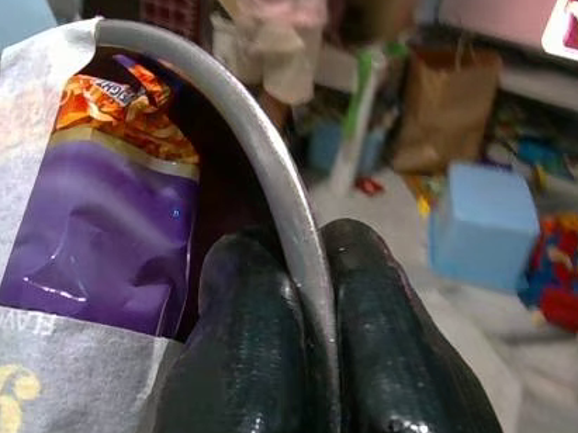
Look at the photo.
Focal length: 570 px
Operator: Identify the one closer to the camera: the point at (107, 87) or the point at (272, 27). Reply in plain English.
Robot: The point at (107, 87) is in front.
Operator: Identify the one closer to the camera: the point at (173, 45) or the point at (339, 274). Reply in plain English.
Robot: The point at (339, 274) is in front.
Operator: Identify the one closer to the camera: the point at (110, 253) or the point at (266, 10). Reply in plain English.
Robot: The point at (110, 253) is in front.
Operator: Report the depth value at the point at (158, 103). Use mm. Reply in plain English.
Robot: Around 116 mm.
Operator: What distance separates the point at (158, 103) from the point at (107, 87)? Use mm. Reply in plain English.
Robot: 11 mm
